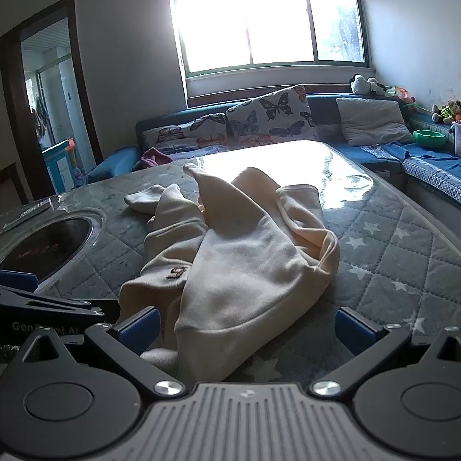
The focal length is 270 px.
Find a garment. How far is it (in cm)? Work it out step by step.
Location: (232, 272)
Opposite edges: (141, 270), (330, 281)
Span in the image = √((330 - 141)² + (281 - 270)²) = 189 px
Physical span ≈ 15.0 cm
Distance = focal length × physical span / span in the image = 270 × 15.0 / 189 = 21.4 cm
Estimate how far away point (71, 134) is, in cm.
292.4
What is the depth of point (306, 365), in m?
0.159
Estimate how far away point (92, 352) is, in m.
0.072
